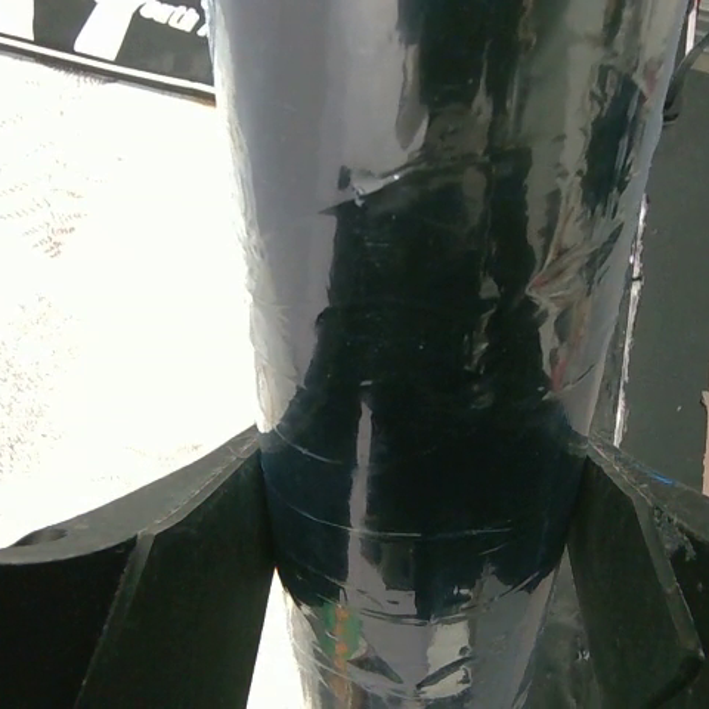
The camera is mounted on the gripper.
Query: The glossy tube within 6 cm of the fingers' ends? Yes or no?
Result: No
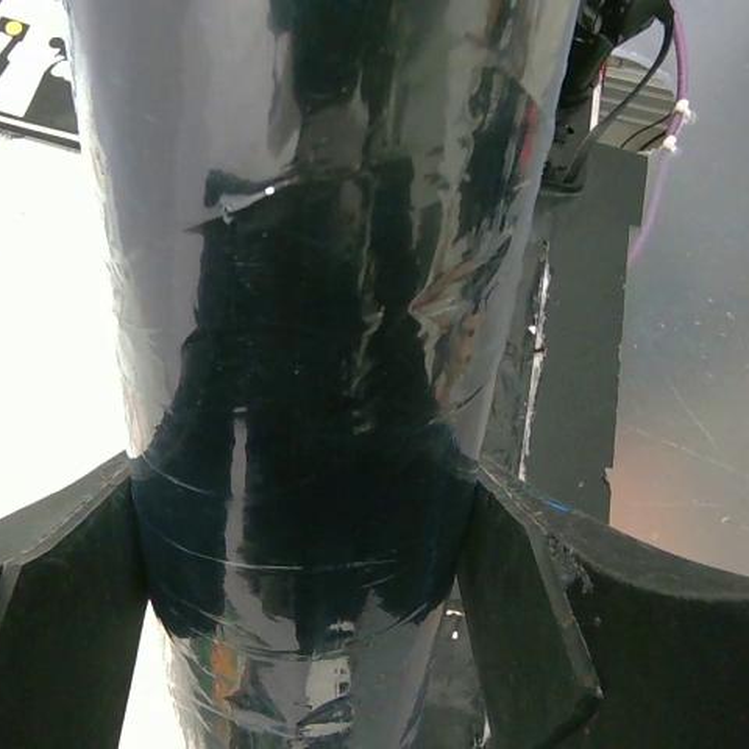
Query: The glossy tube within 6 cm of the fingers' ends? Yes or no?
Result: No
